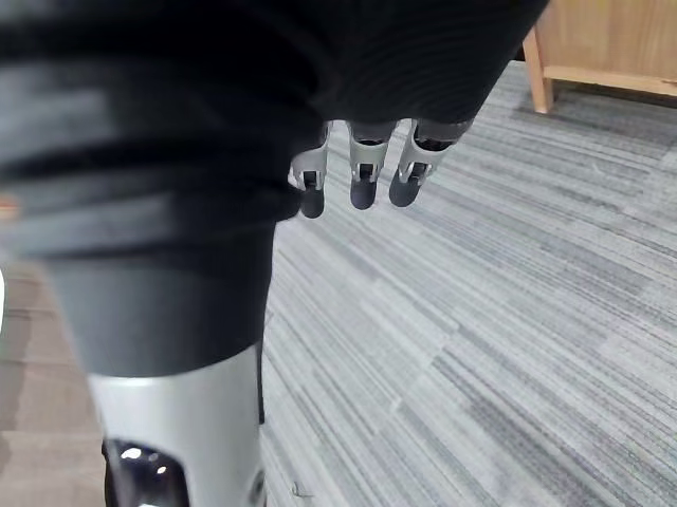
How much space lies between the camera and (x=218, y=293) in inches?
2.16

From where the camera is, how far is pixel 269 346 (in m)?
0.998

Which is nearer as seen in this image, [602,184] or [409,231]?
[602,184]

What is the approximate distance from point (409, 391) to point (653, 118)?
684 millimetres

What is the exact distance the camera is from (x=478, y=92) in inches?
3.29

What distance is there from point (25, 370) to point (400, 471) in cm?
102.5

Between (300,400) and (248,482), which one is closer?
(248,482)

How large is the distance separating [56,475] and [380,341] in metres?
0.816

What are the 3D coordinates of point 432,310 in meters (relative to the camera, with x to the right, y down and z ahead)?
(0.227, 0.098, 0.708)

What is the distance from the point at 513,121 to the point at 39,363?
1.413 m

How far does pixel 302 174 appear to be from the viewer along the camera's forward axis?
15.0 centimetres

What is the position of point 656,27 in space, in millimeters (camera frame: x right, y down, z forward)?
(471, -343, 439)

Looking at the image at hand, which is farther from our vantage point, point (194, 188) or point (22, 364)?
point (22, 364)

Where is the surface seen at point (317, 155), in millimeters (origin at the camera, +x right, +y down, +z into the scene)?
(-5, -47, 137)

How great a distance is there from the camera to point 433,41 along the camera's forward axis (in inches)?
2.48

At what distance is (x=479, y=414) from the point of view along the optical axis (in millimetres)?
591

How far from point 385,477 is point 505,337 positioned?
376 mm

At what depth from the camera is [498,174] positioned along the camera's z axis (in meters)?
0.706

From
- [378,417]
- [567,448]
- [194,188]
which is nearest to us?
[194,188]

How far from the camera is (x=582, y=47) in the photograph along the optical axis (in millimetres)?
523

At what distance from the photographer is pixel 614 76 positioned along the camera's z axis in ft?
1.737

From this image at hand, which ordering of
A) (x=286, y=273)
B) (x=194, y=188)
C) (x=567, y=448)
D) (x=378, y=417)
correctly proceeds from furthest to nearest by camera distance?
(x=286, y=273), (x=378, y=417), (x=567, y=448), (x=194, y=188)

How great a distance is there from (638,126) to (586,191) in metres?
0.146
